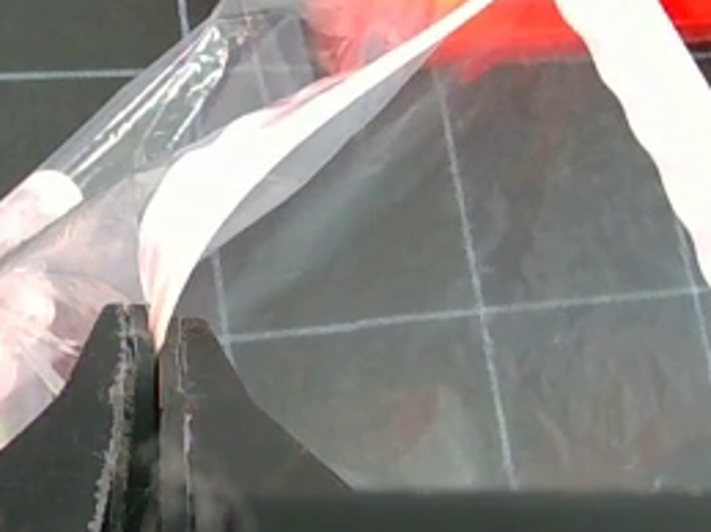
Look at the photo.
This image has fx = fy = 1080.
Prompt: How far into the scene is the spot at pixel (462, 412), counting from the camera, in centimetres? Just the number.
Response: 44.3

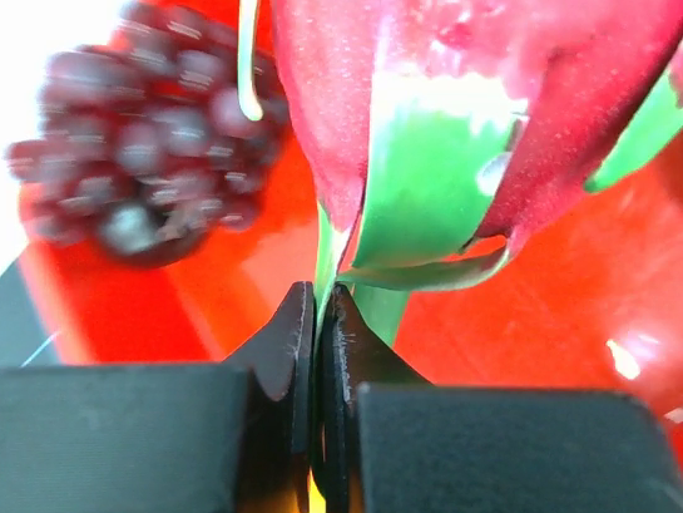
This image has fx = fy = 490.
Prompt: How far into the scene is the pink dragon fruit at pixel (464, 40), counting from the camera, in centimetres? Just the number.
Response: 7.5

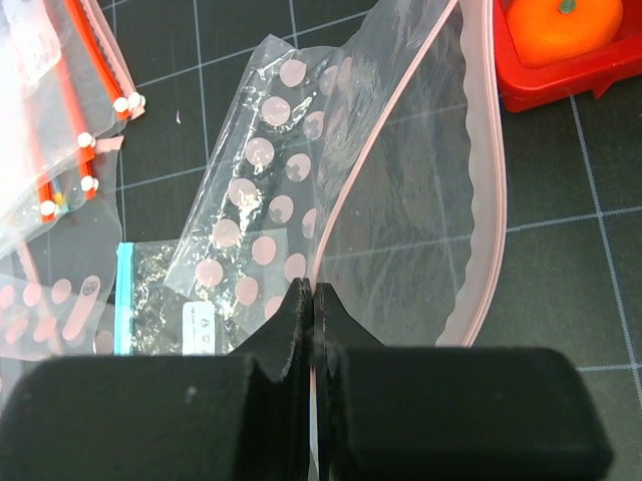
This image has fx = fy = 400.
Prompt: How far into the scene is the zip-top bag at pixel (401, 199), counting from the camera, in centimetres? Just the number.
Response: 32.5

